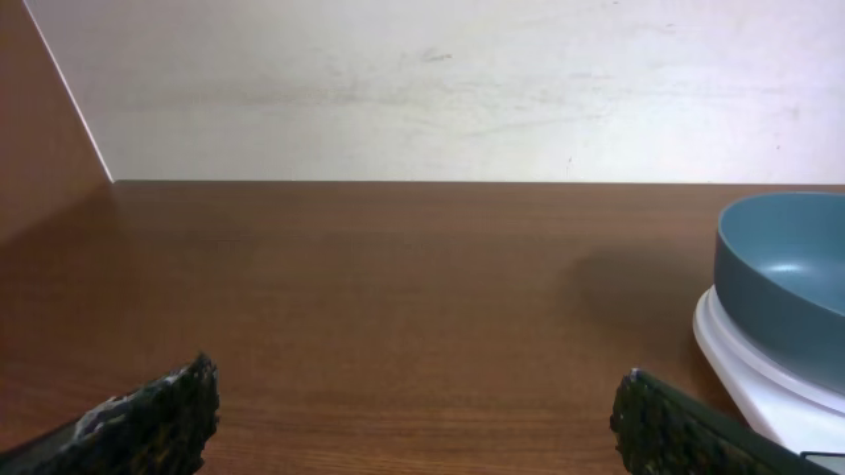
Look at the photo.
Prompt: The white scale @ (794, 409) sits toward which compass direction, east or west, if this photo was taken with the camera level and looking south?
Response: West.

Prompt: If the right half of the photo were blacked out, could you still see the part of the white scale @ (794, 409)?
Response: No.

